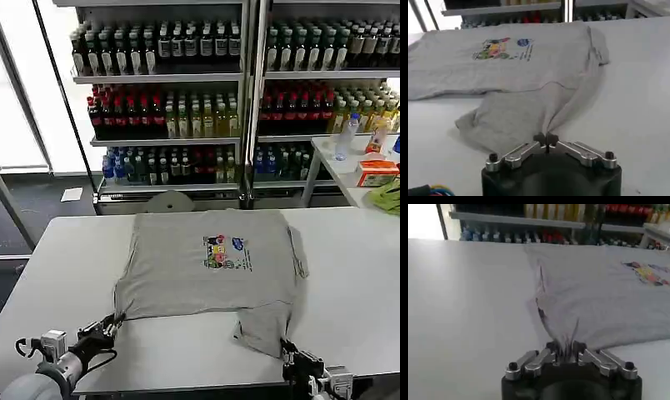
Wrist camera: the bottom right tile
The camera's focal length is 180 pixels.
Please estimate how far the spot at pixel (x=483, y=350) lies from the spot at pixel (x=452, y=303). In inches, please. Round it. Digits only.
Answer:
4
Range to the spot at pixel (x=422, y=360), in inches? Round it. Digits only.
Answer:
8
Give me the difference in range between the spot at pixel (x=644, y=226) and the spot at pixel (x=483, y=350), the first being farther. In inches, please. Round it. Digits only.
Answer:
40
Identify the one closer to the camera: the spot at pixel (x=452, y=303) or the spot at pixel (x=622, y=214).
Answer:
spot at pixel (x=452, y=303)
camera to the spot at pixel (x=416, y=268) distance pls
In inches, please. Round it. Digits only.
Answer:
14
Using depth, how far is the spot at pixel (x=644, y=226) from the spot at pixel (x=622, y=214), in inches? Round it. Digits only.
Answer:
7
